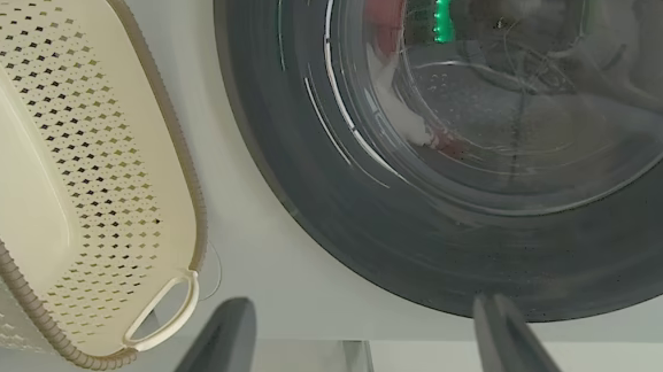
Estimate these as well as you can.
pixel 33,204 depth from viewpoint = 53 cm
pixel 508,142 depth (from camera) = 51 cm
lens-to-pixel 24,363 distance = 49 cm
pixel 364,176 camera range = 49 cm
